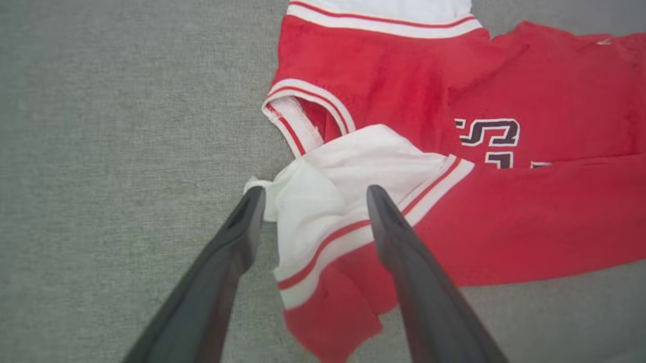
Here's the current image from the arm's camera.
Distance, the point at (239, 316) to the point at (288, 96)? Measure in cm. -> 14.8
Distance, the point at (167, 64) to the point at (209, 86)? Measure in cm. -> 3.6
Distance, the point at (150, 201) to the point at (571, 355)? Measure in cm. -> 33.4
Given 9cm, is the point at (571, 355) nearer the camera than that? -> no
